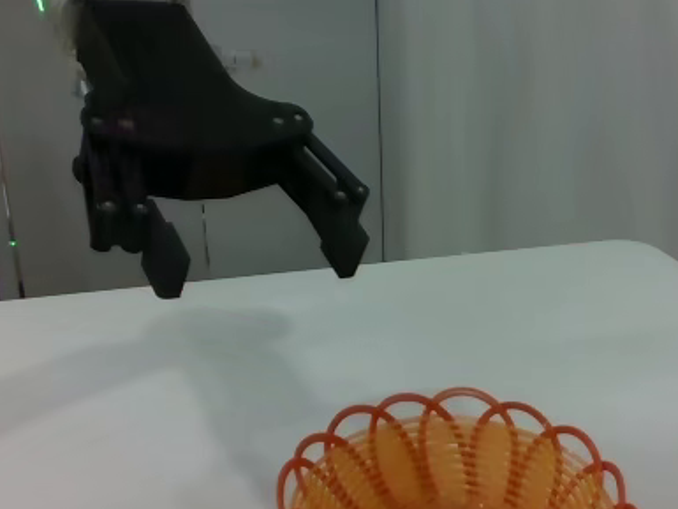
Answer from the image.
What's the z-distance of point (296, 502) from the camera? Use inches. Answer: It's roughly 17.8 inches from the lens.
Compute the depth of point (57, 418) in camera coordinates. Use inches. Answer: Its depth is about 22.6 inches.
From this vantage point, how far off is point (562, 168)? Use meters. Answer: I'd estimate 1.073 meters.
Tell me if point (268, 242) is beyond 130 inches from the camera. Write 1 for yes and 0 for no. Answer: 0
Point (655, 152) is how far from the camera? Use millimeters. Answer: It's roughly 889 millimeters from the lens.
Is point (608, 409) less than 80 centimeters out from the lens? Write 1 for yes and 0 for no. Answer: 1
